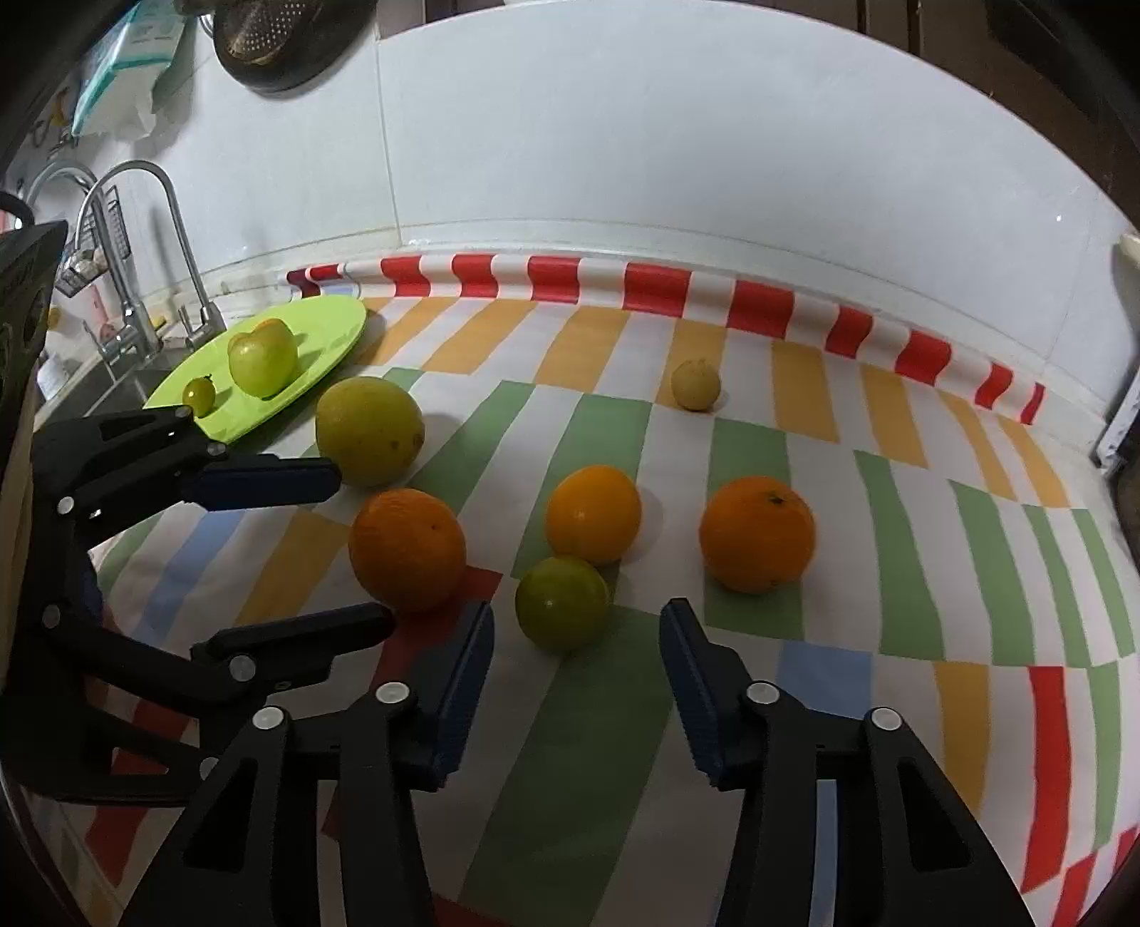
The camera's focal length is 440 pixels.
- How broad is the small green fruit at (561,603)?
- About 2.9 cm
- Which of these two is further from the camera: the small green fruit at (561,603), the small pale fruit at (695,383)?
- The small pale fruit
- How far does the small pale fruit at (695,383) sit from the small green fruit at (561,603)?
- About 13.7 cm
